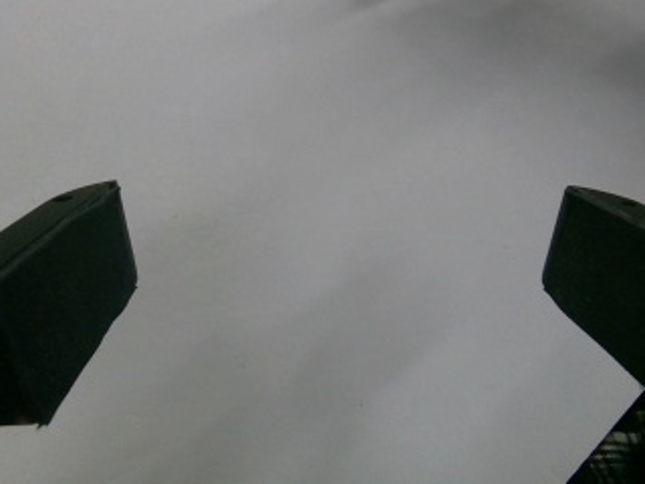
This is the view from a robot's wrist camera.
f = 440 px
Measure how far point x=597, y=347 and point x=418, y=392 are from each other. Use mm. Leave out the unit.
81

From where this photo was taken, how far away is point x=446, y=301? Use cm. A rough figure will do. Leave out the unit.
19

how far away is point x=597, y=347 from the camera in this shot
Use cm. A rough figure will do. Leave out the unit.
18

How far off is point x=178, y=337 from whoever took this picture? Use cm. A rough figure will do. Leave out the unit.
17

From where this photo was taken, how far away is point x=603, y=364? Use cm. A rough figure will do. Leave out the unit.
18

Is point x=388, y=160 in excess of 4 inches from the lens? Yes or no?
yes

